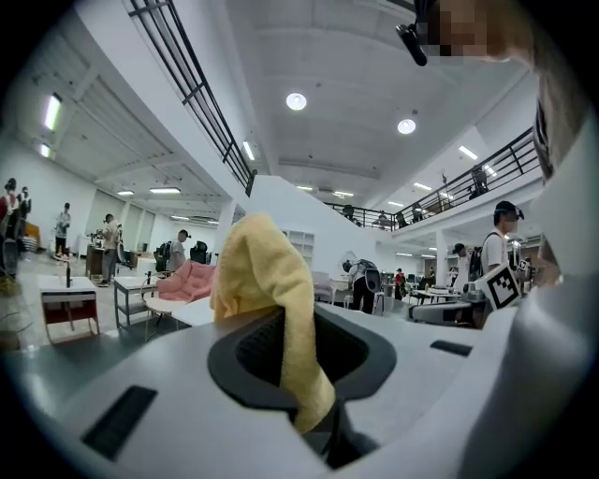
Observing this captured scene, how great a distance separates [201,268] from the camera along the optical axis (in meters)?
1.813

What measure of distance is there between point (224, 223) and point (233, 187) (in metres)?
0.878

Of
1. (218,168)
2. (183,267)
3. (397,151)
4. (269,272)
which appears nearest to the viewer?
(269,272)

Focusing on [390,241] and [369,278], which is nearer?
[369,278]

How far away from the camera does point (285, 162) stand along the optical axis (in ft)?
22.573

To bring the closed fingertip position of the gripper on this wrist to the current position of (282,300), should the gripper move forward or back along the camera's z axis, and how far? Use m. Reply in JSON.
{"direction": "back", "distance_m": 0.022}

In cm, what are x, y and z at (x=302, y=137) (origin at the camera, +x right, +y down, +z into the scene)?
(18.0, -424.5, 526.1)

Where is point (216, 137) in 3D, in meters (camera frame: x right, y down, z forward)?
(-1.692, -2.072, 2.322)

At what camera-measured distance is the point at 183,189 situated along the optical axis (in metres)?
3.289

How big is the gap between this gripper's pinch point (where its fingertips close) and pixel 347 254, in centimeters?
412.5

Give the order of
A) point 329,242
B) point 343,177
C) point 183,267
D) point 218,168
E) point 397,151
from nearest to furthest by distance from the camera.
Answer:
point 183,267 < point 218,168 < point 329,242 < point 397,151 < point 343,177

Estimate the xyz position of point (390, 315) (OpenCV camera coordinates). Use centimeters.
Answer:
(234.8, 199.0, 295.8)

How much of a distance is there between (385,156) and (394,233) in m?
3.556

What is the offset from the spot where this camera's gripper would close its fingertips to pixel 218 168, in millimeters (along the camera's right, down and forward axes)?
(-1557, -1395, 2258)

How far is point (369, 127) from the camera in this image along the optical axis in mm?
4136

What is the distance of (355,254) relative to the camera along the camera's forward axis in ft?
13.166

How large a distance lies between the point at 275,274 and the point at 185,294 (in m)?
2.184

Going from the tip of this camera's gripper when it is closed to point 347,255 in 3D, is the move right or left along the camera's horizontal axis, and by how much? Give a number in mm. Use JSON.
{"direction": "right", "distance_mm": 1417}

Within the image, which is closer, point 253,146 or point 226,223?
point 226,223

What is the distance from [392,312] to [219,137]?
5.959 m

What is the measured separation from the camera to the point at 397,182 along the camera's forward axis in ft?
20.315

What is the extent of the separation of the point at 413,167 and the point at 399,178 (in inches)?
39.64

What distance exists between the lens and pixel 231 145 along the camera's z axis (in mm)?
2818

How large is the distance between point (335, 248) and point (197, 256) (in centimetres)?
331.2

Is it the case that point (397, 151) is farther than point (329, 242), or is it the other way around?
point (397, 151)

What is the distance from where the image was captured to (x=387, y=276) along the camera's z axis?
659.1 cm

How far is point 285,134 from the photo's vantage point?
5079 mm
